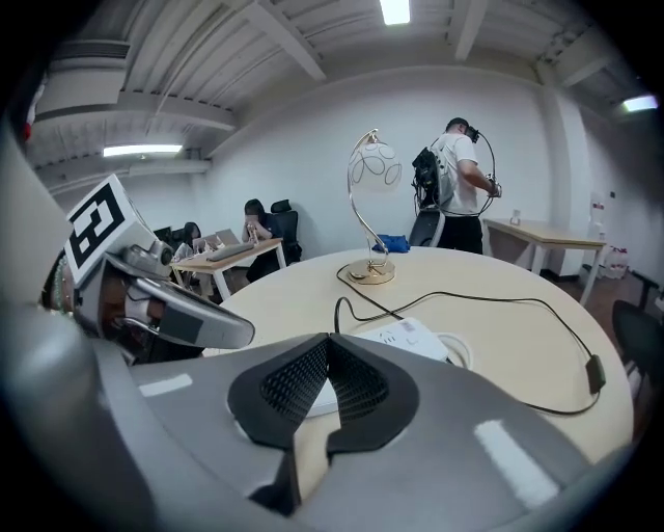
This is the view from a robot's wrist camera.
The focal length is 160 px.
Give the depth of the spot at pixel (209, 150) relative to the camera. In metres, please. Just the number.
2.20

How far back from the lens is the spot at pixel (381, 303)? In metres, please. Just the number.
0.33

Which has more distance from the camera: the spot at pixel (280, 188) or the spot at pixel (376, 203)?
spot at pixel (280, 188)

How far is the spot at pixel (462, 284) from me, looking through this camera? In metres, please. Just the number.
0.33

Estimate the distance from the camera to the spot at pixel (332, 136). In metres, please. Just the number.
1.54

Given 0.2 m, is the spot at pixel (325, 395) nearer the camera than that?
yes

